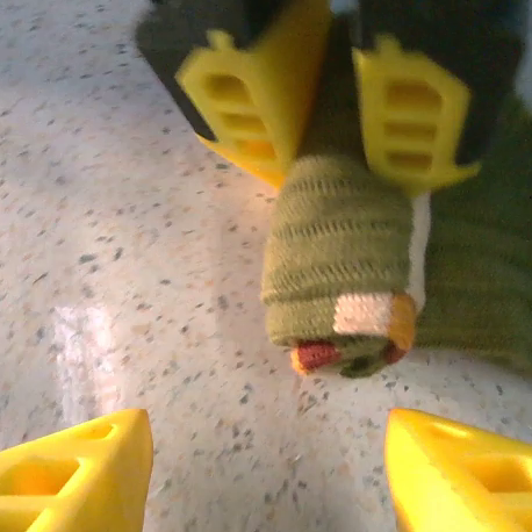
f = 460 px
Question: How far is the roll @ x=343, y=260 from where the fingertips are (cm)? Number only.
Answer: 4.1

